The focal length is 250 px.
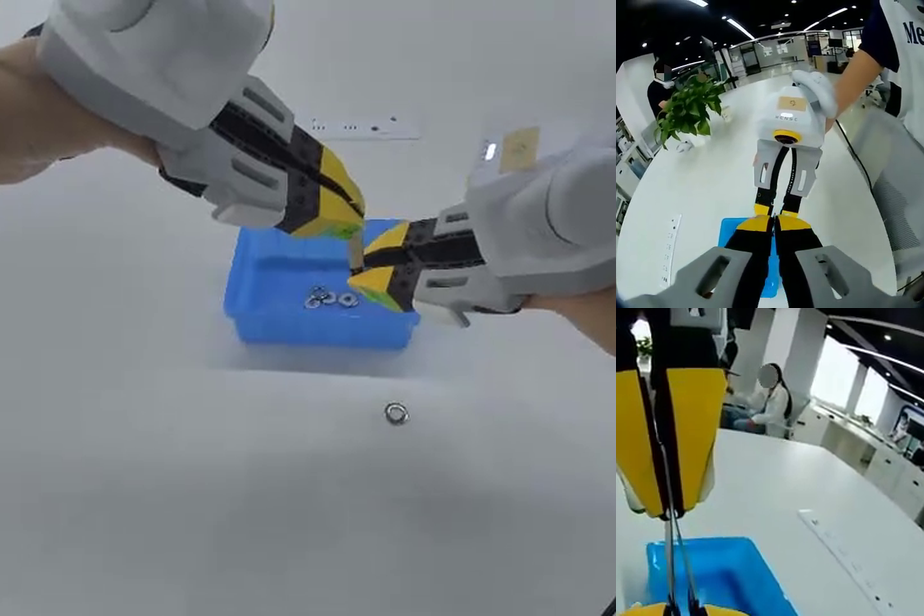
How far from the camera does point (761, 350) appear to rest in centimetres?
460.4

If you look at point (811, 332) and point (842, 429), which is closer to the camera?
point (842, 429)

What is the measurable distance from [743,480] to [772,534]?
0.554 feet

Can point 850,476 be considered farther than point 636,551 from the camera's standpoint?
Yes

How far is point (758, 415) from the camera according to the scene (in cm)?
224.5

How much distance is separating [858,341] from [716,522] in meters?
5.884

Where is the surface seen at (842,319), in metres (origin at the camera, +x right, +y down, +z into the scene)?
(1.596, -2.680, 4.089)

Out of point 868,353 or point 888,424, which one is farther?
point 888,424

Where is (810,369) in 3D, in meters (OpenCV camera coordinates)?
(0.847, -1.698, 4.426)

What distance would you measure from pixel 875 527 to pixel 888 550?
0.294ft

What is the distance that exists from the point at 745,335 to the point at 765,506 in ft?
15.137

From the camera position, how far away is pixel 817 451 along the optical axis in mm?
1060

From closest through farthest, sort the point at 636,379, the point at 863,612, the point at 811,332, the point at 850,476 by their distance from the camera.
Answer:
the point at 636,379
the point at 863,612
the point at 850,476
the point at 811,332

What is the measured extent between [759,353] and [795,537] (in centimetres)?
476.5

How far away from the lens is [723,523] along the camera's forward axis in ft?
1.218

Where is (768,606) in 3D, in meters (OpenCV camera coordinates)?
(0.007, 0.148, 0.230)

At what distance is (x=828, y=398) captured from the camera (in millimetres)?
5428

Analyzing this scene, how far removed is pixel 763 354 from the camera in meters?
4.637

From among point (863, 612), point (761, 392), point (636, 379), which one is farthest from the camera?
point (761, 392)

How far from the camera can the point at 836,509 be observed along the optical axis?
0.597 meters

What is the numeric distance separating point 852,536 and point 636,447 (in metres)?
0.527

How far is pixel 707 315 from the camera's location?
8.9cm

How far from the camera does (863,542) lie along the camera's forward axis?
19.93 inches
